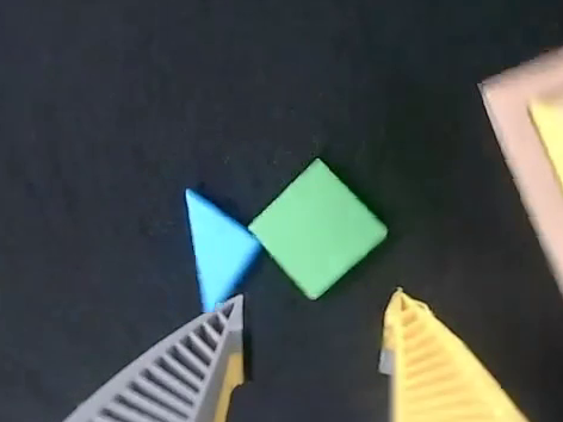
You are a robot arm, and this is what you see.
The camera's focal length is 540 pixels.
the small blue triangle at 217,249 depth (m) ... 0.20
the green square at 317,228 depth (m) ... 0.19
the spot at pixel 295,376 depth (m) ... 0.20
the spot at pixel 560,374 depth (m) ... 0.18
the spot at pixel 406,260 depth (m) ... 0.19
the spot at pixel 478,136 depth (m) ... 0.19
